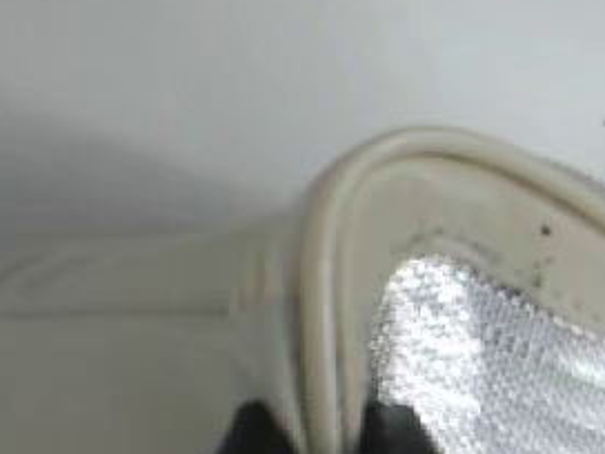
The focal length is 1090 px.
(1) dist the surface at (105, 192) to the surface at (167, 237)? No need to be exact.
Solution: 2 cm
(2) Is the surface at (105, 192) located more distant from the camera compared to the surface at (388, 423)?
Solution: yes
(3) Please report the distance between the lens and the surface at (147, 239). No need to be exact.
Solution: 29 cm
(4) What's the camera's distance to the surface at (214, 181)? No need to be exact.
Solution: 30 cm
(5) Give an estimate of the distance between the surface at (147, 239) and the surface at (214, 181). No need to be exact.
Solution: 3 cm
(6) Say how far the surface at (388, 423) is from the surface at (16, 18). No need to be exact.
Solution: 22 cm
